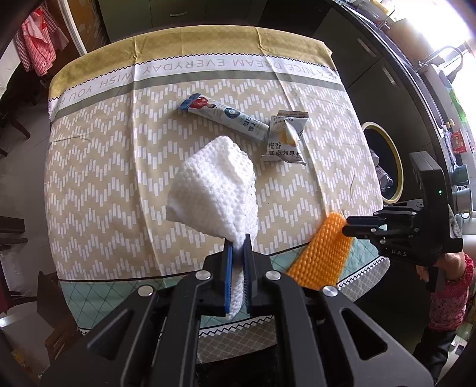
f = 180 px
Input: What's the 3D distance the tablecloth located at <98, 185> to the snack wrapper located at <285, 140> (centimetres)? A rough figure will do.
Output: 25cm
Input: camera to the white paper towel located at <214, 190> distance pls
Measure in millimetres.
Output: 113mm
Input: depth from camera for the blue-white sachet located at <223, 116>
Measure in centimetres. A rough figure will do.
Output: 22cm
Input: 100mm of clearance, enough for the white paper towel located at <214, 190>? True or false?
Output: true
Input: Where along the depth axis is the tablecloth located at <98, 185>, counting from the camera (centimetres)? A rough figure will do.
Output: 20cm
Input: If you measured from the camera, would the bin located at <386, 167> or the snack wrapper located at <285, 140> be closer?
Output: the snack wrapper
